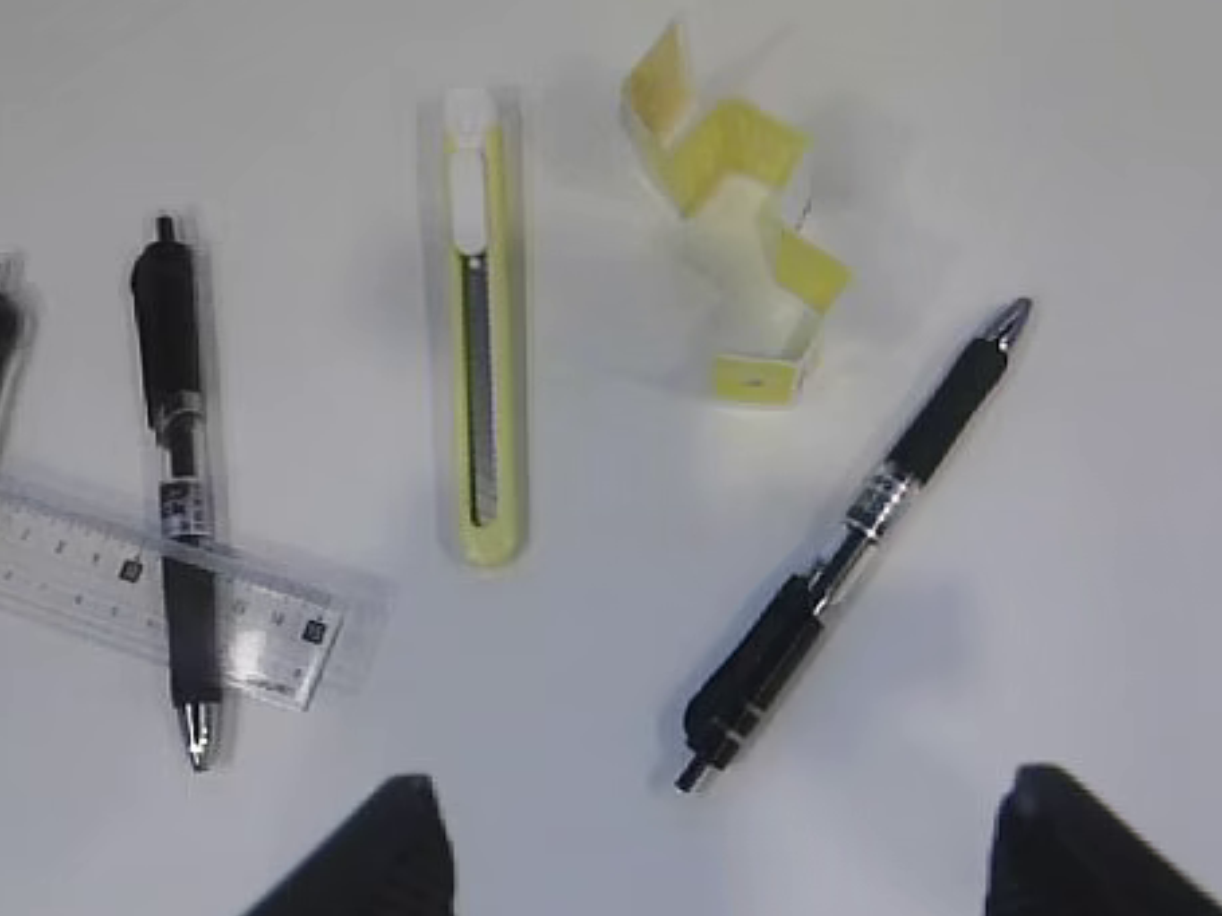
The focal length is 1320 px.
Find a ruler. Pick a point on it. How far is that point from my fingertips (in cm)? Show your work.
Where the fingertips would meet: at (709, 810), depth ≈ 12.1 cm
Ruler: at (47, 557), depth ≈ 33.2 cm
Ahead = object depth − fingertip depth = 33.2 − 12.1 = 21.1 cm
Right of the fingertips ≈ -16.8 cm
Down from the fingertips ≈ -1.9 cm
Total distance = √(ahead² + right² + down²) = √(21.1² + (-16.8)² + (-1.9)²) = 27.0 cm
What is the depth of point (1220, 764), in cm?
30.6
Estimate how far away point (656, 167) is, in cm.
34.1
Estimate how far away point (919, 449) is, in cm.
32.0
